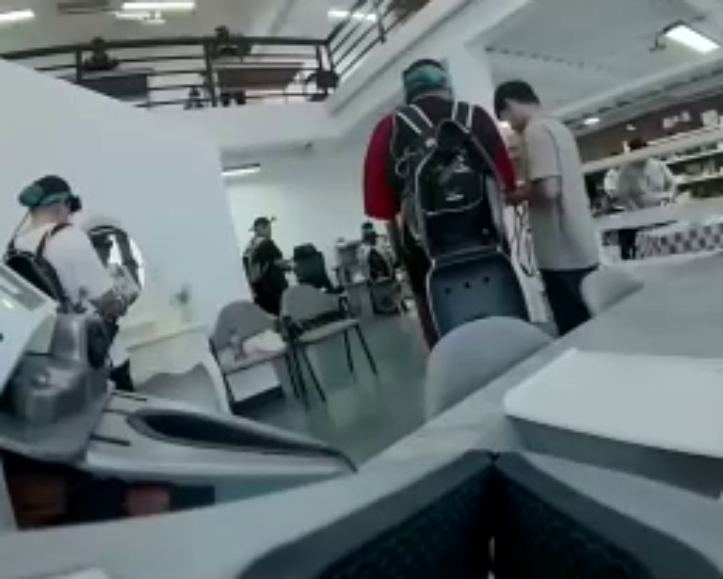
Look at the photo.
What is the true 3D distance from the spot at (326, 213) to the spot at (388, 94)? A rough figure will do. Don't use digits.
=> Two hundred thirteen centimetres.
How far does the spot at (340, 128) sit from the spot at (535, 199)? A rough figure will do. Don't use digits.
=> Four hundred twenty-nine centimetres.
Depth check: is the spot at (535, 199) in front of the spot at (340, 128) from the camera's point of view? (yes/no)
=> Yes.
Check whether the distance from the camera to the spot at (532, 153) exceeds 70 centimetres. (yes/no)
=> Yes.
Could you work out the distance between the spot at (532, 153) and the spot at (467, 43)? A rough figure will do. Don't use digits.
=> Two hundred fifteen centimetres.
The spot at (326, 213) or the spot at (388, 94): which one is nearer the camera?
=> The spot at (388, 94).
